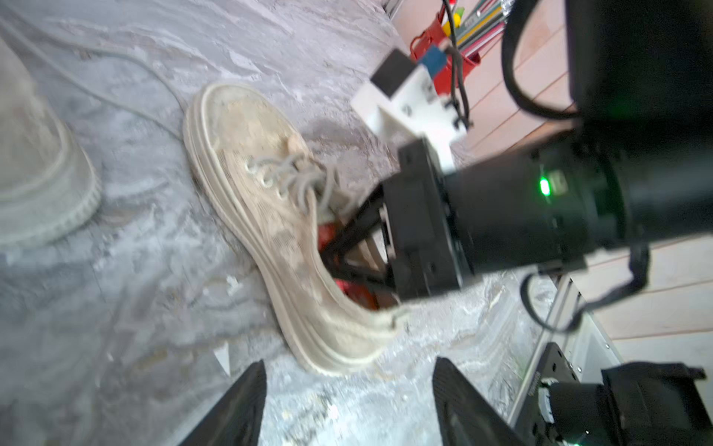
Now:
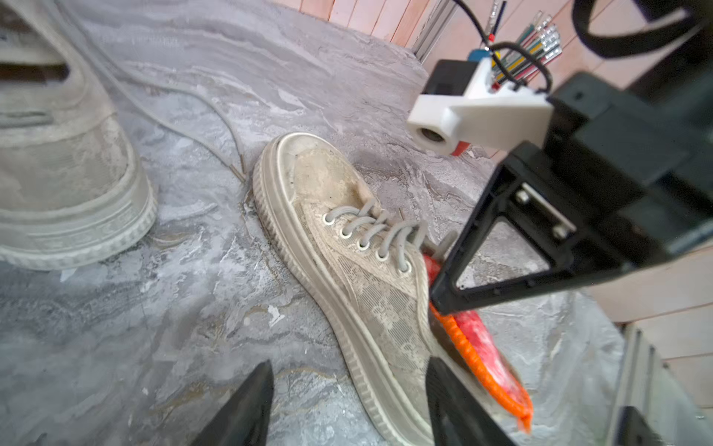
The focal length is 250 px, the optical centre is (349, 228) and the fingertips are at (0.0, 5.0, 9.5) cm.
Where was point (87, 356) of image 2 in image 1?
[46, 331]
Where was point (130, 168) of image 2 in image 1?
[64, 148]
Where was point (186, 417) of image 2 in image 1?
[152, 376]
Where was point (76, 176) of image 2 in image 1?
[5, 162]
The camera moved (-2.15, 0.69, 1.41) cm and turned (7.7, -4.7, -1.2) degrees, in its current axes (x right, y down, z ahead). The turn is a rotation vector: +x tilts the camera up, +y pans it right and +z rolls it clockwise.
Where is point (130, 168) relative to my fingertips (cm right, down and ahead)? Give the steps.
Same point in image 1: (64, 148)
Lens distortion: small
Corrected for the turn = (64, 148) rotated by (-7.7, 4.7, 1.2) degrees = (116, 184)
Parallax in y = 184 - 168 = 16 px
Pixels from centre = 184 - 228 = -44 px
Depth = (focal length * move down - pixels from centre * move ahead) / parallax = (250 * 0.69 - (-44) * 1.41) / 16 = (172.5 - (-62.04)) / 16 = 234.54 / 16 = 14.7 cm
Right of the camera: about -12.9 cm
Down from the camera: about -3.3 cm
Offset = (right, down, depth) - fingertips = (-12.9, -3.3, 14.7) - (0.0, 5.0, 9.5) = (-12.9, -8.3, 5.2) cm
Is that point where the fingertips would close? no
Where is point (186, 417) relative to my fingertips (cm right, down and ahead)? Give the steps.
Same point in image 1: (152, 376)
Lens distortion: small
Corrected for the turn = (152, 376) rotated by (-7.7, 4.7, 1.2) degrees = (164, 410)
Parallax in x = 164 - 186 = -22 px
Pixels from centre = 164 - 349 = -185 px
Depth = (focal length * move right - pixels from centre * move ahead) / parallax = (250 * (-2.15) - (-185) * 1.41) / (-22) = (-537.5 - (-260.85)) / (-22) = -276.65 / (-22) = 12.6 cm
Right of the camera: about -8.3 cm
Down from the camera: about 8.9 cm
Offset = (right, down, depth) - fingertips = (-8.3, 8.9, 12.6) - (0.0, 5.0, 9.5) = (-8.3, 3.9, 3.1) cm
Is that point where the fingertips would close? no
